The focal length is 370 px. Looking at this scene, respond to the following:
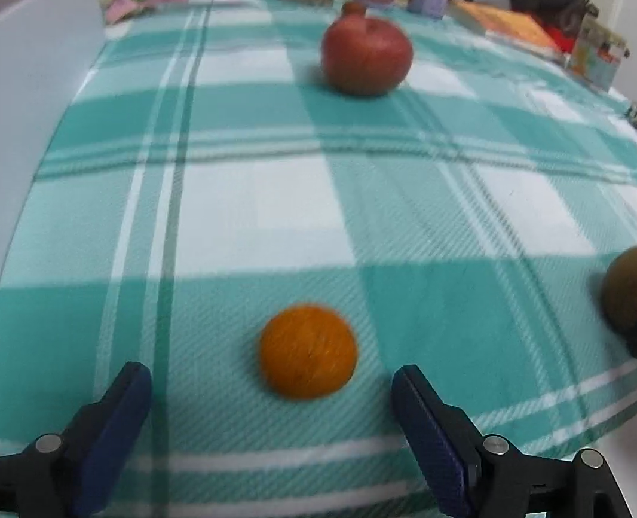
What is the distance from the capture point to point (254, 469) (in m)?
0.101

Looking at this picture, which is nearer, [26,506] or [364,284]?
[26,506]

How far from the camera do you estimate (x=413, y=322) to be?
142 millimetres

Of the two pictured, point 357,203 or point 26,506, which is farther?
point 357,203

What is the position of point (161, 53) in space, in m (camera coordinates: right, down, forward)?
(-0.144, -0.200, 0.291)

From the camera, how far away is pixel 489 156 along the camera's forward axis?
23.1 cm

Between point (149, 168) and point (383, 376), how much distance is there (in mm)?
157

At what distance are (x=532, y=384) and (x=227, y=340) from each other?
0.415 ft

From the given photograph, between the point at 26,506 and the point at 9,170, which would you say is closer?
the point at 26,506

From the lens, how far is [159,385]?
113 millimetres

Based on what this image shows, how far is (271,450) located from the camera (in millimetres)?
106

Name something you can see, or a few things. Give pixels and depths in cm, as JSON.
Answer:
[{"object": "orange", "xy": [309, 351], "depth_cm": 10.6}]

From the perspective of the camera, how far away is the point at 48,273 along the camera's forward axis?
0.133m

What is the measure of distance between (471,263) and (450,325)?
0.125ft

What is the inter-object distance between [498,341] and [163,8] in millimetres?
534

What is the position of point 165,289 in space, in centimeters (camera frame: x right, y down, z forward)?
(-6.1, 1.2, 13.8)

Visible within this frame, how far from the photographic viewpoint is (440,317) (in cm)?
14.6

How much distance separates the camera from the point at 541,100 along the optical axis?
33.9cm
